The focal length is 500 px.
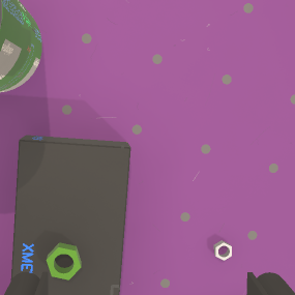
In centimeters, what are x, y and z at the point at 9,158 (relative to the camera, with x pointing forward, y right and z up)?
(28.9, -8.0, -0.7)

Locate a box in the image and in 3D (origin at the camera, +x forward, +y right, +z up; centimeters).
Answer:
(76, 214), at (26.7, -3.8, -3.6)

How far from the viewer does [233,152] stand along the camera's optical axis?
30.3 centimetres

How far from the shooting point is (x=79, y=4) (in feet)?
0.93

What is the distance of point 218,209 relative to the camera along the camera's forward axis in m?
0.31

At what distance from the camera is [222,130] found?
301 mm

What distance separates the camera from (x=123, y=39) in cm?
28.9

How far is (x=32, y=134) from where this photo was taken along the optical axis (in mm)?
289

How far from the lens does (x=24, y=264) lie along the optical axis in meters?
0.27

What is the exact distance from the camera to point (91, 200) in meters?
0.27

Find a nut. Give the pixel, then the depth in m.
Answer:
(60, 270), 0.264 m

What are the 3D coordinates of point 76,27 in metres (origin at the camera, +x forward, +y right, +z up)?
(0.285, -0.040, 0.069)

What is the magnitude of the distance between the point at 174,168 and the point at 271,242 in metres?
0.07
